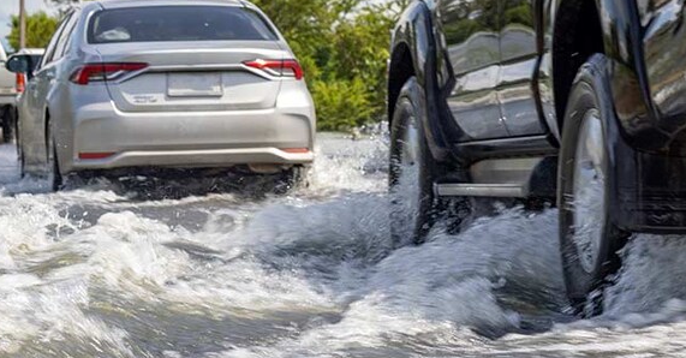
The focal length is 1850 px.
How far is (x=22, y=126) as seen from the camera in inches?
616

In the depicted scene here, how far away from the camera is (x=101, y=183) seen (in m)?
13.3

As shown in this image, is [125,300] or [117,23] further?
[117,23]

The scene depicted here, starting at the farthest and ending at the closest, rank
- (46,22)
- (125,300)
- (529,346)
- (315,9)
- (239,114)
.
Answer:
(46,22)
(315,9)
(239,114)
(125,300)
(529,346)

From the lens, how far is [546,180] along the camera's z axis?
7.31 m

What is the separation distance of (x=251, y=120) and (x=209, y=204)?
0.70 meters

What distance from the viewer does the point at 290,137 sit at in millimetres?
13063

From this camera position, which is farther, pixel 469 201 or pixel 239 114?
pixel 239 114

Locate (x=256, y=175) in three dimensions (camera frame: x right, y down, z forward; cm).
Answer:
(-65, -2, 1396)

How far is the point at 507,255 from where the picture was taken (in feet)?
25.5

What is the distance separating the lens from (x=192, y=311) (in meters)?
6.89

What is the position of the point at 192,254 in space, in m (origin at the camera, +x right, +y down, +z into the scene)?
(-0.73, 0.36, 8.93)

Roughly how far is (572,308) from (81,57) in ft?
23.1

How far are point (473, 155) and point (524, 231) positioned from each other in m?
0.42

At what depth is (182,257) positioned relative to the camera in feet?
28.4

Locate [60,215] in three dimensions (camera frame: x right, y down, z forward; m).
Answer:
(-1.71, 0.22, 11.16)

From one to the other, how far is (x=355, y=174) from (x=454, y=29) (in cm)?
706

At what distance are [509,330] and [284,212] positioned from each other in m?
4.11

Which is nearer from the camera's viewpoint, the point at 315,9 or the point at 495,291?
the point at 495,291

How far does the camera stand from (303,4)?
36949mm

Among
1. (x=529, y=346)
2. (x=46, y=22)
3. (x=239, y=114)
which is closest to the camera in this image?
(x=529, y=346)

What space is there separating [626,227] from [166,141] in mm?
7195

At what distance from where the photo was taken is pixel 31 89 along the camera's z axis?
49.4 ft
